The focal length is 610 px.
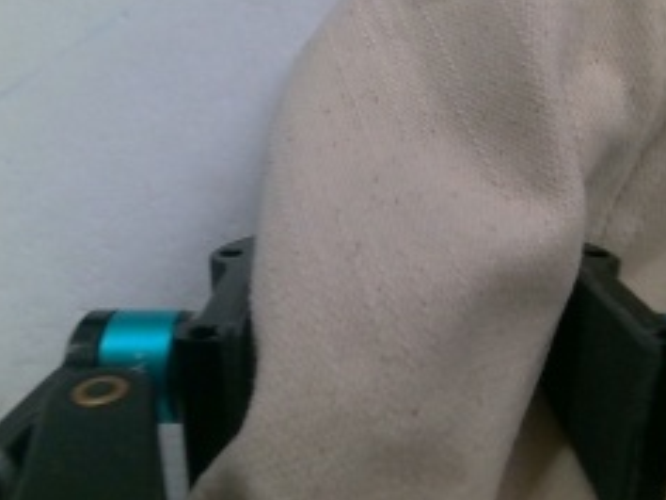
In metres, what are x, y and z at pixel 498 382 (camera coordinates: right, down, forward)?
(0.021, 0.017, 0.077)

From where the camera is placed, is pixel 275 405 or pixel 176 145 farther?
pixel 176 145

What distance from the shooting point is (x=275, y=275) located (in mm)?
77

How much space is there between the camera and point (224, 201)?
0.124 m

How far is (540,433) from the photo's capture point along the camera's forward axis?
0.304ft

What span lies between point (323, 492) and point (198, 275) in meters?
0.059

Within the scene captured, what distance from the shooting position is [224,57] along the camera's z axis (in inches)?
5.39

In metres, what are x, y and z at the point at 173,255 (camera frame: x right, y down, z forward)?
(-0.031, 0.001, 0.120)

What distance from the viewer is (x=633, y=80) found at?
0.298 ft

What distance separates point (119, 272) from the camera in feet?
0.387

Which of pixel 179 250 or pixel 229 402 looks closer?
pixel 229 402

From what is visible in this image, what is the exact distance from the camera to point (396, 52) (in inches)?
3.37

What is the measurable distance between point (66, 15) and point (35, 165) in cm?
3.9

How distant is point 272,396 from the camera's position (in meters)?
0.072

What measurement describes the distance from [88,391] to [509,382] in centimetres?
5.1

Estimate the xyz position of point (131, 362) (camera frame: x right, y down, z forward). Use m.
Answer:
(-0.025, 0.014, 0.078)

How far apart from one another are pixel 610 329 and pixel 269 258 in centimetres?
4.6

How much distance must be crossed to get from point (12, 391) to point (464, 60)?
94 mm

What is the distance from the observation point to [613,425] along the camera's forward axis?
7.9 centimetres

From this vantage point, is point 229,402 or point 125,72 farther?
point 125,72
